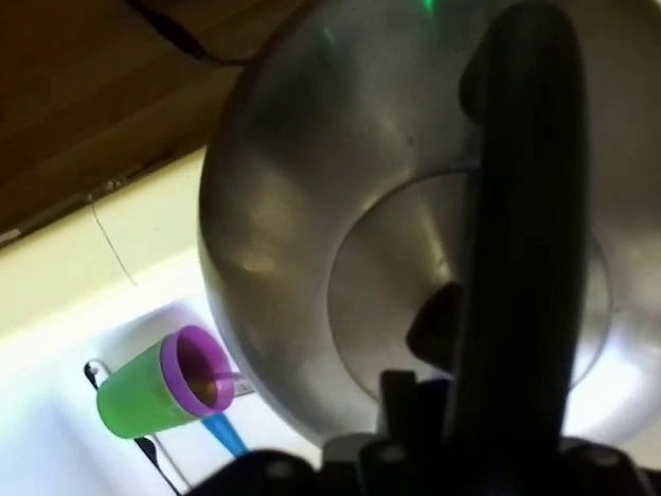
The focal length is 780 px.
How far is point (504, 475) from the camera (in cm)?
11.8
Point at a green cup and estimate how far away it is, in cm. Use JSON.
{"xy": [170, 388], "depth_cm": 61.2}
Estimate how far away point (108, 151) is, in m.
1.37
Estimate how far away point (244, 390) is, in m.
0.68
